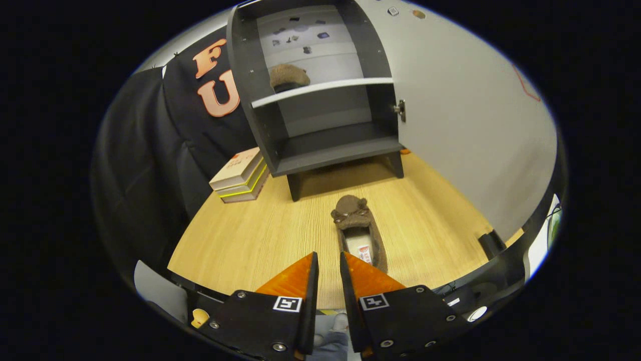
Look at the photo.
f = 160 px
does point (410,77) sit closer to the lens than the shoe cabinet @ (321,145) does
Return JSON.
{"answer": true}
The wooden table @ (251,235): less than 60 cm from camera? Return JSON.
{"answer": true}
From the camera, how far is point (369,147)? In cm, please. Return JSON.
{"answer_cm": 41.6}
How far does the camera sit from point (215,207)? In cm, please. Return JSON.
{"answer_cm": 55.6}
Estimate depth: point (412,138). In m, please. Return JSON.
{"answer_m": 0.313}
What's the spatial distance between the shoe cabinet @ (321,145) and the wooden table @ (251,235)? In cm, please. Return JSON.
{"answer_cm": 36.9}
